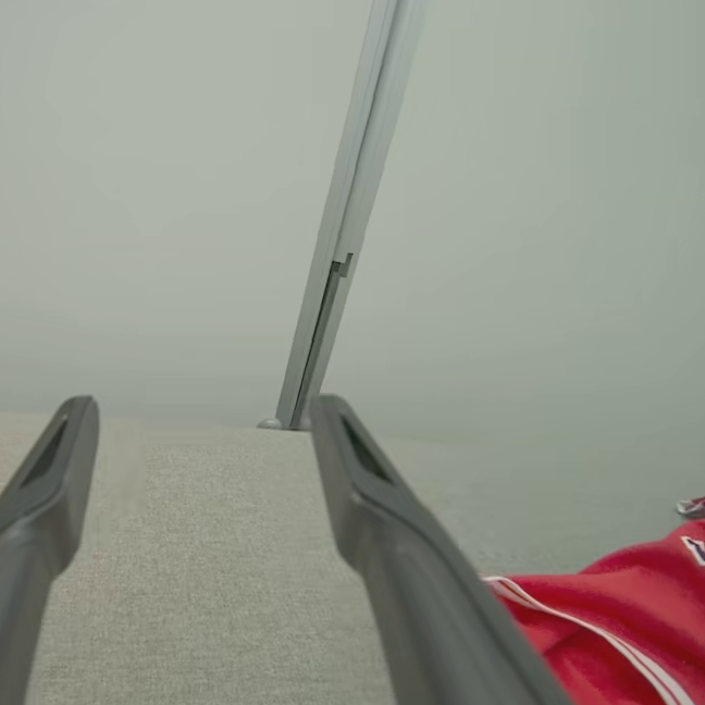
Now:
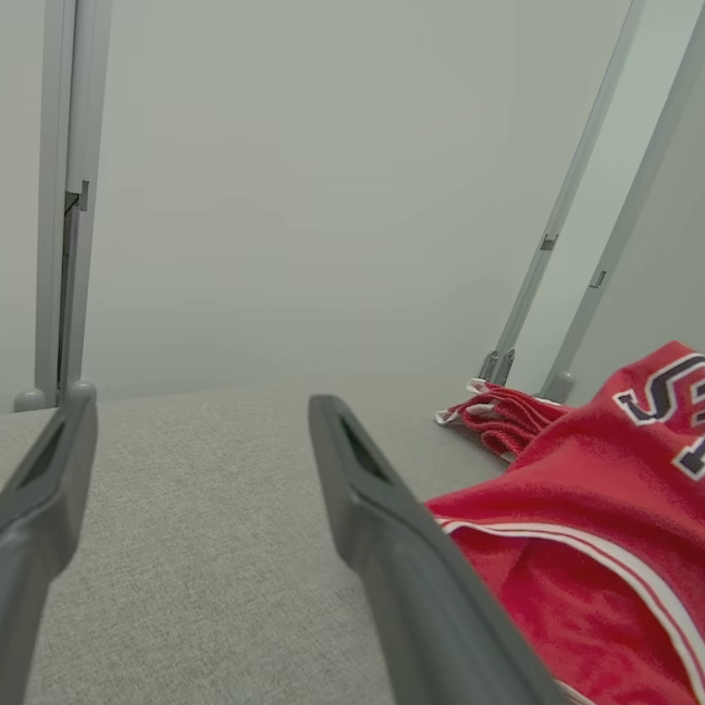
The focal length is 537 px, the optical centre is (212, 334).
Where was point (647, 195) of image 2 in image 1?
out of view
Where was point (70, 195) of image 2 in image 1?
[334, 263]
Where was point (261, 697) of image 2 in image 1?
hidden
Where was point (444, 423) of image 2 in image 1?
[685, 513]
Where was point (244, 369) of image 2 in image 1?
[463, 435]
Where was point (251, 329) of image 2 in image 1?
[477, 398]
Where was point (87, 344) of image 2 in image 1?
[324, 387]
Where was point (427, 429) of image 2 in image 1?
[664, 515]
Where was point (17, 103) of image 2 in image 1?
[309, 191]
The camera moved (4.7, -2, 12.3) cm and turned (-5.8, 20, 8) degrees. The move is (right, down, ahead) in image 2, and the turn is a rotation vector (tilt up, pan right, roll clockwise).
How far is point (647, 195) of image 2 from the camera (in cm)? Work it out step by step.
Same point in image 1: out of view, so can't triangulate
Depth ≈ 88.8 cm
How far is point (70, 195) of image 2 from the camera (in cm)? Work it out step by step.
Same point in image 1: (334, 263)
Lens distortion: small
Corrected for the turn = (334, 263) rotated by (5.8, -20, -8) degrees = (130, 204)
Disparity in x = 130 - 70 = 60 px
Pixels from centre = 130 - 212 = -82 px
Depth = (focal length × move right - pixels from centre × move ahead) / disparity = (537 × 4.7 - (-82) × 12.3) / 60 = (2523.9 - (-1008.6)) / 60 = 3532.5 / 60 = 58.9 cm
